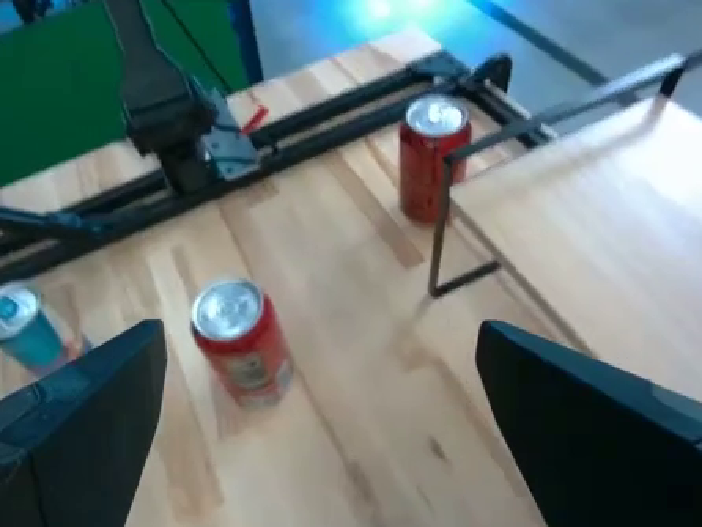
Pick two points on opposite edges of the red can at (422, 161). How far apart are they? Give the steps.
True size ≈ 12.5 cm
Edges: (401, 209), (450, 98)
Size in the image = √((450 - 401)² + (209 - 98)²) = 121 px
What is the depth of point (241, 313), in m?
0.375
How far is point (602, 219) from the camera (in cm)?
34.3
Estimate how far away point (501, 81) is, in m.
0.658
